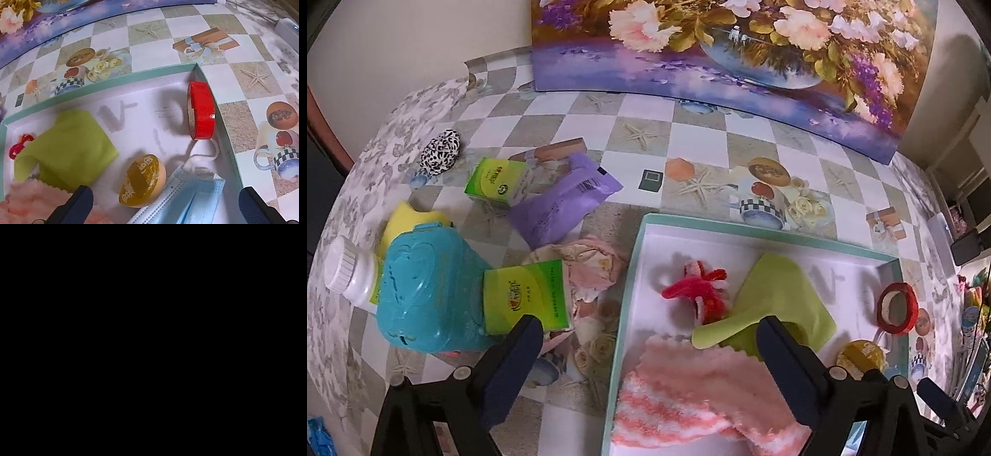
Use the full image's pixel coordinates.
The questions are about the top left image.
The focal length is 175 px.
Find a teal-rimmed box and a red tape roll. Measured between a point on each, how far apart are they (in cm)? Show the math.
Teal-rimmed box: at (233, 163), depth ≈ 15.0 cm
Red tape roll: at (201, 114), depth ≈ 13.5 cm
Offset across the image ≈ 5.4 cm
Depth offset = 15.0 − 13.5 = 1.5 cm
Straight-line distance = √(offset across the image² + depth offset²) = √(5.4² + 1.5²) = 5.6 cm
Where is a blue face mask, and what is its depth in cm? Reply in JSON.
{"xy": [184, 222], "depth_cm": 13.0}
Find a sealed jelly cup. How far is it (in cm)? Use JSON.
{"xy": [143, 181], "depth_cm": 13.7}
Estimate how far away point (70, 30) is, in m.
0.278
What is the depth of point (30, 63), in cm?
25.7
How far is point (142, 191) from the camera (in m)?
0.131
